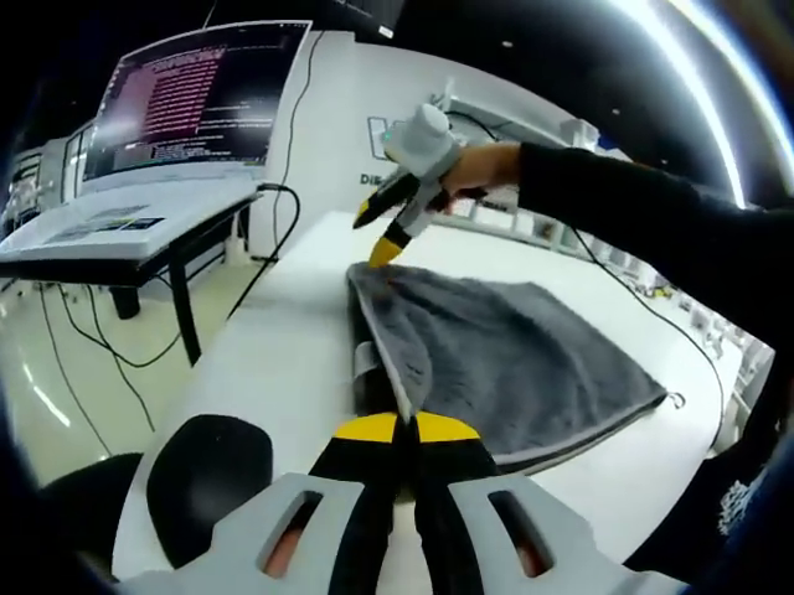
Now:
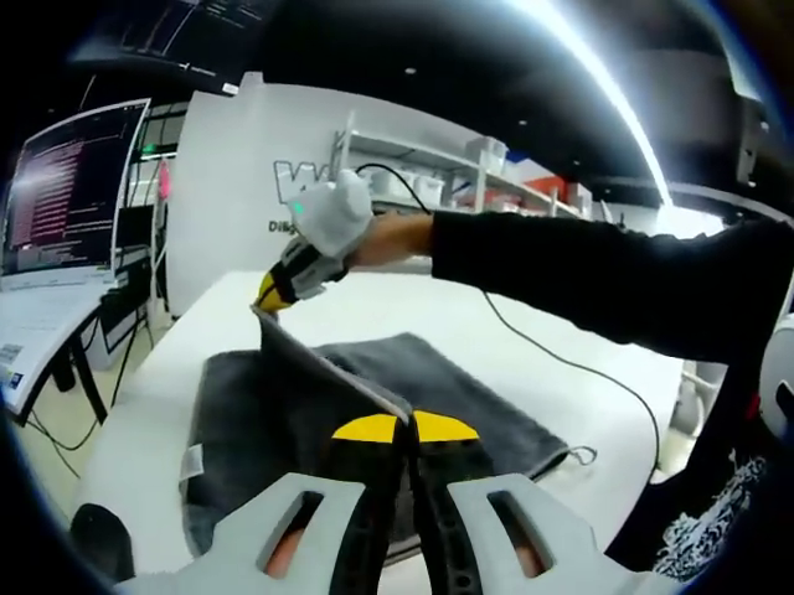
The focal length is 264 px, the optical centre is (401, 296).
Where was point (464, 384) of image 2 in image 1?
[588, 329]
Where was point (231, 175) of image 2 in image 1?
[324, 126]
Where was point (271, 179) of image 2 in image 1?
[364, 133]
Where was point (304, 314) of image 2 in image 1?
[429, 252]
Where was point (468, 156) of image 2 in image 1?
[562, 136]
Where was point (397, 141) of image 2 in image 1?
[494, 111]
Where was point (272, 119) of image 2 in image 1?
[367, 77]
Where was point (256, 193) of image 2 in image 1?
[350, 146]
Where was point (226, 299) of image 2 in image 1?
[343, 231]
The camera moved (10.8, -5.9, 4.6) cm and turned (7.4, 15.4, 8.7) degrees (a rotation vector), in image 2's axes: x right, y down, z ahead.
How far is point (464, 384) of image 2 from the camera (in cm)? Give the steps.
Same point in image 1: (588, 329)
Lens distortion: too large to triangulate
Estimated depth ≈ 32.5 cm
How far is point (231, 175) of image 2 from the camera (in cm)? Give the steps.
Same point in image 1: (324, 126)
Lens distortion: too large to triangulate
Estimated depth ≈ 197.0 cm
